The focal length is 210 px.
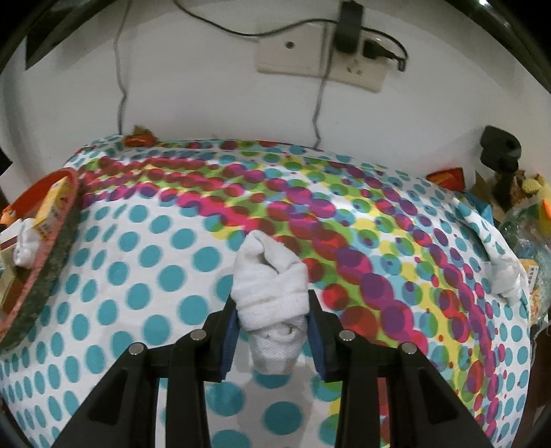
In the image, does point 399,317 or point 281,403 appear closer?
point 281,403

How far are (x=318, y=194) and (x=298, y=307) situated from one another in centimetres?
16.4

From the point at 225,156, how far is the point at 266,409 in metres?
0.289

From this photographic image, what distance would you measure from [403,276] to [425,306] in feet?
0.120

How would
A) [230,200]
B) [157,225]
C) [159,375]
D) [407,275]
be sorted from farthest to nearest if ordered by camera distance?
[230,200]
[157,225]
[407,275]
[159,375]

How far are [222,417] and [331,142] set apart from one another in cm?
34.5

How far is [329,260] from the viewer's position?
0.175 m

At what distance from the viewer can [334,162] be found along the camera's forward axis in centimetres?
28.0

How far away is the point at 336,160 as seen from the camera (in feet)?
0.934

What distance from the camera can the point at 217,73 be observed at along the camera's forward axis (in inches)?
9.05

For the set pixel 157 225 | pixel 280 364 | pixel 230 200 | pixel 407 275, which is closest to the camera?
pixel 280 364

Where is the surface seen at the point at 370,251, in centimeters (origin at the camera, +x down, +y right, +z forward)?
(1.3, 9.3, 18.2)

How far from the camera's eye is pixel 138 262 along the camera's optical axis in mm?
162

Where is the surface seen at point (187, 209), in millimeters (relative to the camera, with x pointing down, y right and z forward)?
(-30, -87, 207)

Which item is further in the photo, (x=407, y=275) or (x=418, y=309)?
(x=407, y=275)

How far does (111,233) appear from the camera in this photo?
7.01 inches

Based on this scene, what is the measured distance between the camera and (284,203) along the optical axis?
218 mm

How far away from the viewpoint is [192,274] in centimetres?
16.0

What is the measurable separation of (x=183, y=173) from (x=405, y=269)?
10.97 inches

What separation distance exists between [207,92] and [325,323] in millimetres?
331

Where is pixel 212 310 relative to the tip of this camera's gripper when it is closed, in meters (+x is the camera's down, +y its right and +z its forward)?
(0.015, -0.043, 0.013)

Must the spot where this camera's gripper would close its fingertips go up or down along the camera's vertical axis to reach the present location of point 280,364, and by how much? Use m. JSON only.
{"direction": "down", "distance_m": 0.026}

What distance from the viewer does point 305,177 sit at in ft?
0.822

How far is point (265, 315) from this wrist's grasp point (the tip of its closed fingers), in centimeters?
3.7

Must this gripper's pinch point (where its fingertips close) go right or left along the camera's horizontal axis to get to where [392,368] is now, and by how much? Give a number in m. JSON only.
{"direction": "right", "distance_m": 0.045}

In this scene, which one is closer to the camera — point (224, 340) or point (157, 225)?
point (224, 340)

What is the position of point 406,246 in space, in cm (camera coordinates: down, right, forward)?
(0.9, 14.0, 18.8)
